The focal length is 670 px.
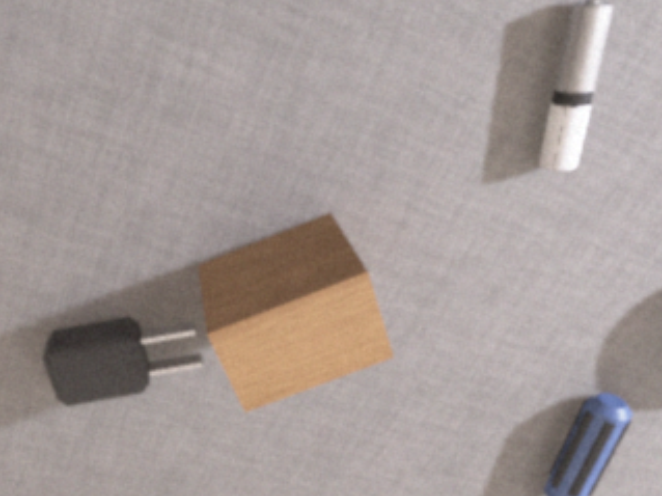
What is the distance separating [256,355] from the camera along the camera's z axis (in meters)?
0.181

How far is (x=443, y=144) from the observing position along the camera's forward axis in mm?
217

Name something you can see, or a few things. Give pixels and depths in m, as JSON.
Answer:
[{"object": "block", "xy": [291, 312], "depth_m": 0.178}, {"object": "charger", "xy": [108, 360], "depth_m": 0.200}, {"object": "screwdriver", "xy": [580, 467], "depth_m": 0.269}, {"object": "battery", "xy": [575, 84], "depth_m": 0.209}]

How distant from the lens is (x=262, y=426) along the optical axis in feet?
0.804

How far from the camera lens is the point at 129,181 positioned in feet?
0.649

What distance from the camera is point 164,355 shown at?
22.4 centimetres

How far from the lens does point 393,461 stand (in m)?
0.267

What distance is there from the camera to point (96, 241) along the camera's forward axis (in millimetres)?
202

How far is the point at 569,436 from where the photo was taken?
0.902 ft
